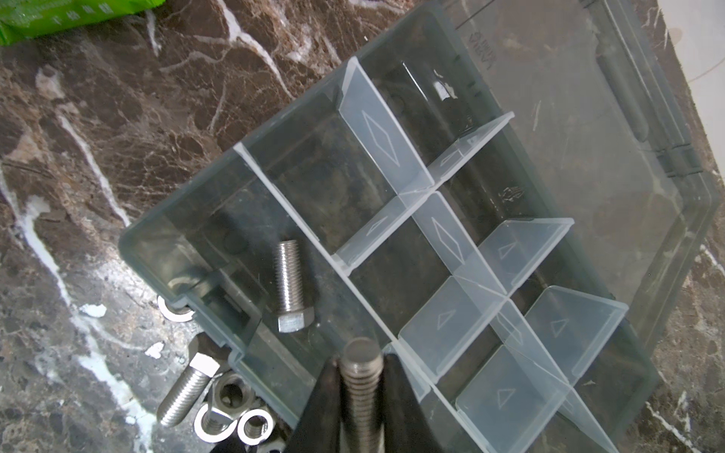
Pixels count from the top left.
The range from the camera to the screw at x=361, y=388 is 81 mm.
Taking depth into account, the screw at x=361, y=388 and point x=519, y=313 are 115 mm apart.
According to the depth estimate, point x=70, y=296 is 144 mm from the camera.
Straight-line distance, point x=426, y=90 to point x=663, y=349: 352 mm.
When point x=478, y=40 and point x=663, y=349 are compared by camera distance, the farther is point x=663, y=349.
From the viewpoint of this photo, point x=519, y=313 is 150 mm away.
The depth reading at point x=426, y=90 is 188 mm.
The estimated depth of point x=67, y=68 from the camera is 141 mm.
